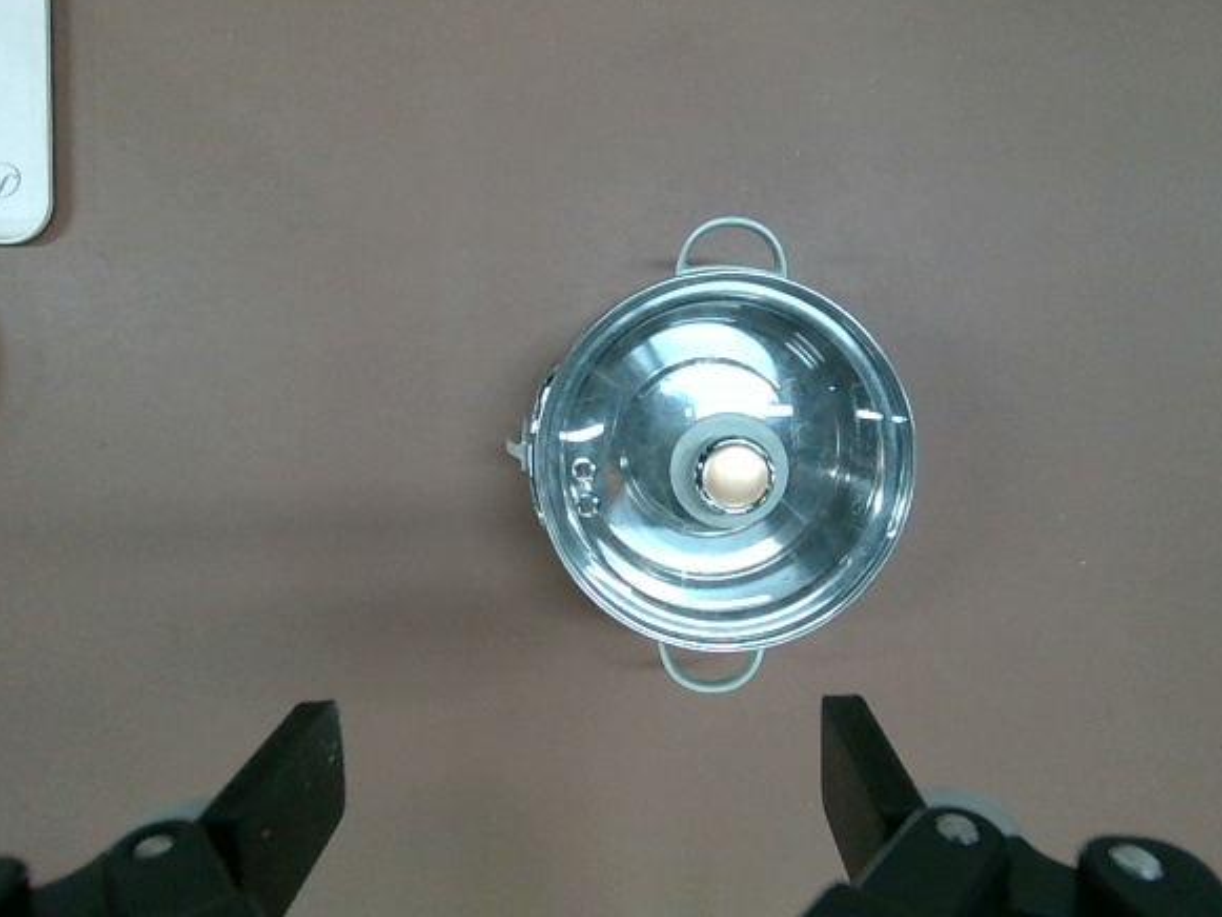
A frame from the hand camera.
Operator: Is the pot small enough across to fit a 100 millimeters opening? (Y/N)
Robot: N
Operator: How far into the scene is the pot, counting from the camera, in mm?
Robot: 477 millimeters
